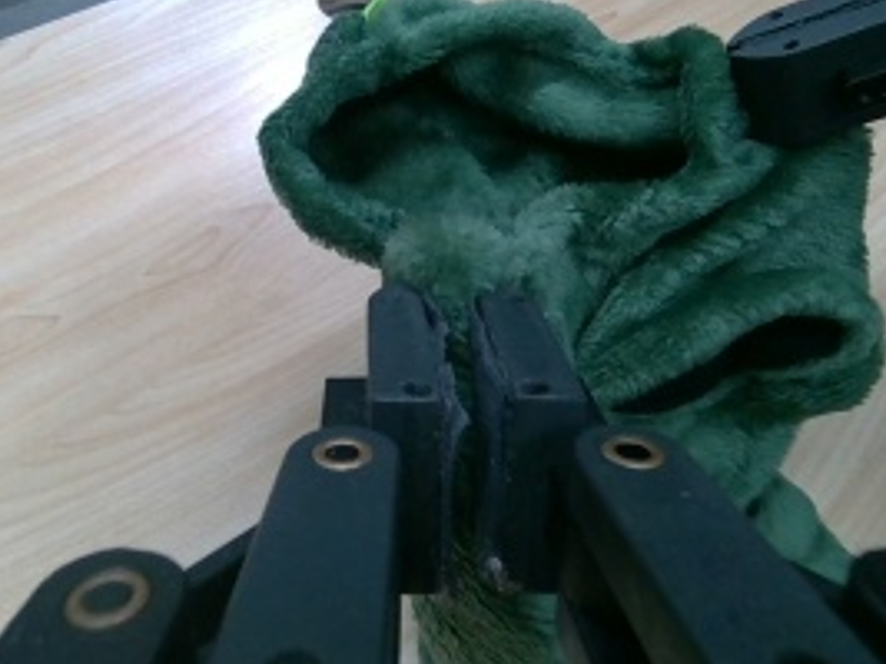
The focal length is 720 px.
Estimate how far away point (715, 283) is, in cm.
14.0
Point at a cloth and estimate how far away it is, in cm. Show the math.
Location: (502, 151)
Endpoints: (322, 35), (878, 374)
Size in pixels = √((878 - 322)² + (374 - 35)²) = 651 px
True size ≈ 13.1 cm
Distance = focal length · true size / size in pixels = 720 · 13.1 / 651 = 14.5 cm
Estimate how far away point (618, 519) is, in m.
0.061
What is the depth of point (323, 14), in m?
0.405
